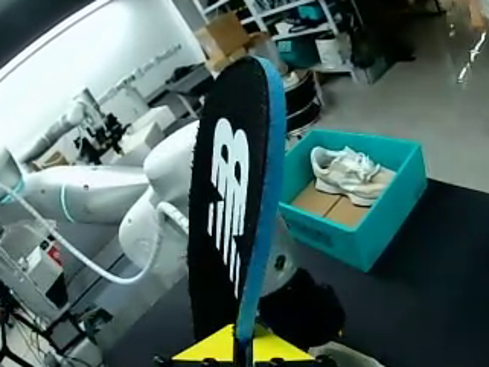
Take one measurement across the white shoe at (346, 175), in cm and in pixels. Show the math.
Actual span ≈ 11.9 cm
Edge pixels: (340, 194), (355, 152)
Span in pixels = √((355 - 340)² + (194 - 152)²) = 45 px
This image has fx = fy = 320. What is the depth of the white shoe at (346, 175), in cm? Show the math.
Depth = focal length · actual span / span in pixels = 320 · 11.9 / 45 = 84.6 cm
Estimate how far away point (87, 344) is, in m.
1.752
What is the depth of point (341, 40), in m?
2.960
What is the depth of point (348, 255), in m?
0.670
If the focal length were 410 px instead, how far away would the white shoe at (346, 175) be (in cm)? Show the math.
Depth = focal length · actual span / span in pixels = 410 · 11.9 / 45 = 108.4 cm
